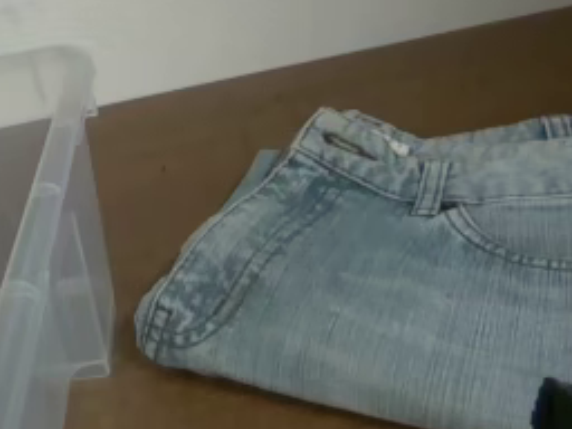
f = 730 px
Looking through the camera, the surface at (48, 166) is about 0.243 m away.
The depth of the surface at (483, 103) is 0.536 m.
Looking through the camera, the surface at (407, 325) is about 0.303 m away.
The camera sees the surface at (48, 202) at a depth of 0.227 m.
